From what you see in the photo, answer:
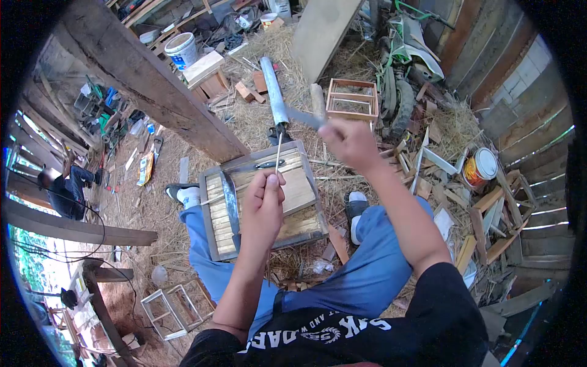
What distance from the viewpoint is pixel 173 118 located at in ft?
1.194

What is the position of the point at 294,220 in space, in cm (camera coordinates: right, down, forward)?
(0.0, 10.8, 57.8)

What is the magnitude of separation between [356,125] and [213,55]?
127.3 centimetres

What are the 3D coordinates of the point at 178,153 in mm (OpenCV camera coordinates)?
(-830, -232, 1154)

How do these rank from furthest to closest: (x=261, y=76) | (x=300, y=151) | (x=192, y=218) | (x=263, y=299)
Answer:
(x=261, y=76) → (x=192, y=218) → (x=300, y=151) → (x=263, y=299)

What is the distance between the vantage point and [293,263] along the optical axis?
857 mm

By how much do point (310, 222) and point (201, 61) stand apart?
1.329 metres

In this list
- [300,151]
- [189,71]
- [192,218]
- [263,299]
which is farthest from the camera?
[189,71]

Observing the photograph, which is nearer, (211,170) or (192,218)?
(211,170)

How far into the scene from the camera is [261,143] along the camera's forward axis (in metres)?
1.069

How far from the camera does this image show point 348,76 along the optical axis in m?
1.146

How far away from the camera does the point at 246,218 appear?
27.3 cm

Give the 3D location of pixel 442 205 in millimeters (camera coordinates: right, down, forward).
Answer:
(847, 108, 826)

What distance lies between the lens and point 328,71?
1.097 m

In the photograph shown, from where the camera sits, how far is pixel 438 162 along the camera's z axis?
825mm

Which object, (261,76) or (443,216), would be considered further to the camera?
(261,76)

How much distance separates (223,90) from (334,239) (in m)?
1.233

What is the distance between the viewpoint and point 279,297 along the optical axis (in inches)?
18.20

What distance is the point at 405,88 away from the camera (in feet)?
2.417

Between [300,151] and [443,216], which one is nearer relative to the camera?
[300,151]

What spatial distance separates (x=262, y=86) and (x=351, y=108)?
643mm

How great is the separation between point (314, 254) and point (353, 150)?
0.668 metres

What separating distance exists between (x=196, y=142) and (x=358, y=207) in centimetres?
73.6
